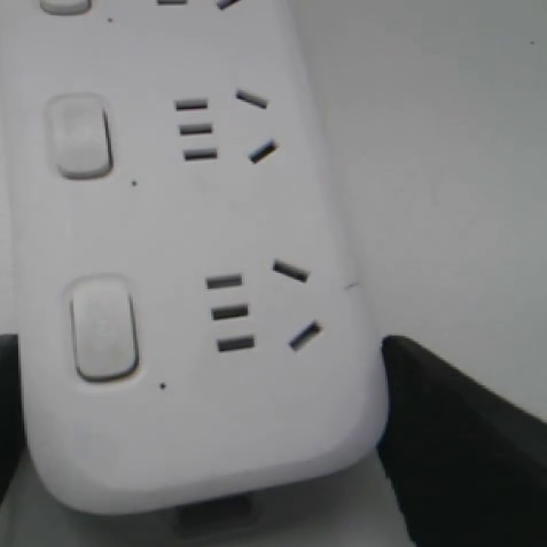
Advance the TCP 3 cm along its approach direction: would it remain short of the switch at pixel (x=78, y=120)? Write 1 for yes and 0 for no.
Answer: 0
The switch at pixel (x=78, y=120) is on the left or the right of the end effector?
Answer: left
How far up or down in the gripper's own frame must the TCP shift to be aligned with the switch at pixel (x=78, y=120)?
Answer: 5.6 cm up
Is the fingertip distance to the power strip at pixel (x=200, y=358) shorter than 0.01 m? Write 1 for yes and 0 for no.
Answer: 0
